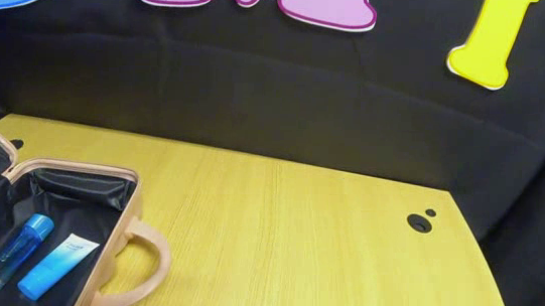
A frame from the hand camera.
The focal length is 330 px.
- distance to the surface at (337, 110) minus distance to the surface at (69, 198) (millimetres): 137
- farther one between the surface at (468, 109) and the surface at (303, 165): surface at (303, 165)
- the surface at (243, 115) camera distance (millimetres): 599
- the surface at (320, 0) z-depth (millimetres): 432
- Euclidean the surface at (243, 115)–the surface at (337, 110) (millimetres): 176
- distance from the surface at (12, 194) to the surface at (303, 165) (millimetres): 565
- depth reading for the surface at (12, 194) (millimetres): 382
